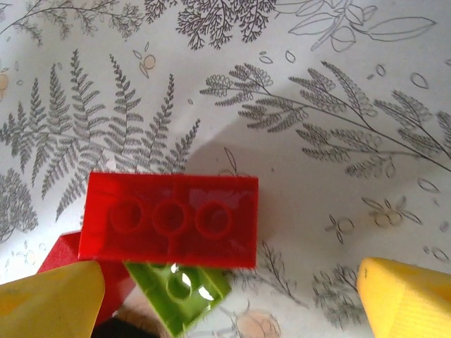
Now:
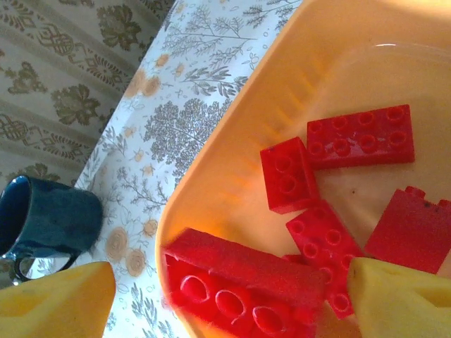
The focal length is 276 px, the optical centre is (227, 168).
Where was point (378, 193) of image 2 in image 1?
out of view
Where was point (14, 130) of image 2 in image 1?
out of view
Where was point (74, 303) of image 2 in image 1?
on the gripper
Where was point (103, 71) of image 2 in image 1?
out of view
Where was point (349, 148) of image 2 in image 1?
out of view
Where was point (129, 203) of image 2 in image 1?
out of view
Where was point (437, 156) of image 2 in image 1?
out of view
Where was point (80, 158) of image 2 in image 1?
out of view
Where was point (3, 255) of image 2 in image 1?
out of view
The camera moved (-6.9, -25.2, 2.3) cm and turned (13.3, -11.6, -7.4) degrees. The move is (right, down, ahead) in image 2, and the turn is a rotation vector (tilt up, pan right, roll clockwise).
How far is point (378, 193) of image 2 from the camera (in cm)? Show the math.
Match in image 1: out of view, so can't triangulate
Estimated depth ≈ 17.9 cm
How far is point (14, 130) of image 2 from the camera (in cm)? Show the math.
Match in image 1: out of view, so can't triangulate
Estimated depth ≈ 38.3 cm
